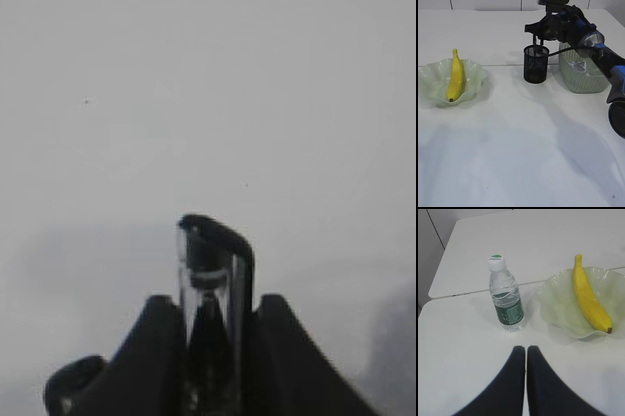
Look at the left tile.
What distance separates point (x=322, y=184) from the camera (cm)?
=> 32 cm
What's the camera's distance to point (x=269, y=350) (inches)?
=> 4 in
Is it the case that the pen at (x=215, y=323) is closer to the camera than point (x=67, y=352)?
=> Yes
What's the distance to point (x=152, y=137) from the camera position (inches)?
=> 14 in
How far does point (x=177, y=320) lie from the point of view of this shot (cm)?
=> 11 cm
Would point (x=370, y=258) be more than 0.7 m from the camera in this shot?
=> No
